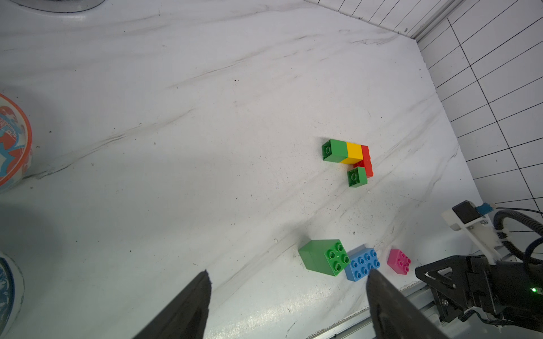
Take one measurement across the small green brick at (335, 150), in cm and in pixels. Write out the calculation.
Physical size: about 4.8 cm
Edges: (322, 150), (347, 150)
Apparent size = 347 - 322 = 25 px
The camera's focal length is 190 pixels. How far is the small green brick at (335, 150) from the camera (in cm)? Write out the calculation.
Depth = focal length * physical size / apparent size = 190 * 4.8 / 25 = 36.5 cm
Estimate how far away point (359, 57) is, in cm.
53.6
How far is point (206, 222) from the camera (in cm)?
27.1
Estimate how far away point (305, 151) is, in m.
0.37
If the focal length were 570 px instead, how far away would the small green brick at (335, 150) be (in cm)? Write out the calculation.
Depth = focal length * physical size / apparent size = 570 * 4.8 / 25 = 109.4 cm
